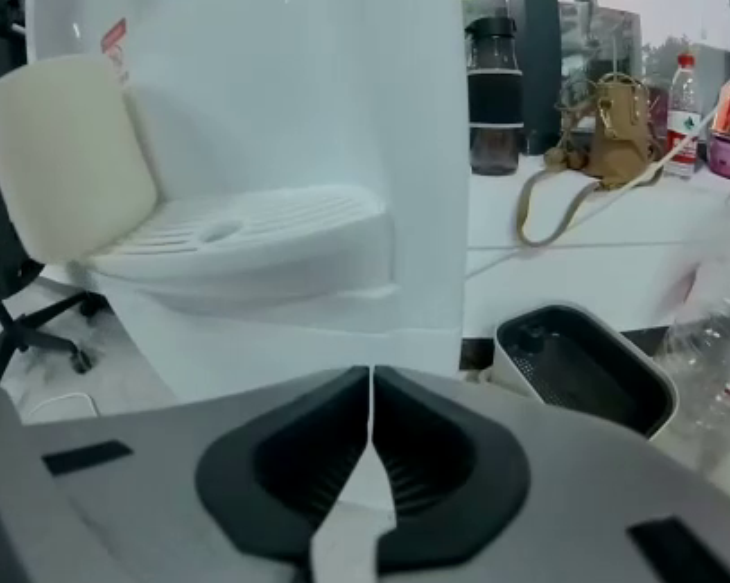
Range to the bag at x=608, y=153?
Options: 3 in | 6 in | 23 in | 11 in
11 in
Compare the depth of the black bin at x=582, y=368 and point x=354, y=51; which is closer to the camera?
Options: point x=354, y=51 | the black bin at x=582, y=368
point x=354, y=51
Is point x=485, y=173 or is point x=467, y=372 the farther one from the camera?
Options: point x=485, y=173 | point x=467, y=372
point x=467, y=372
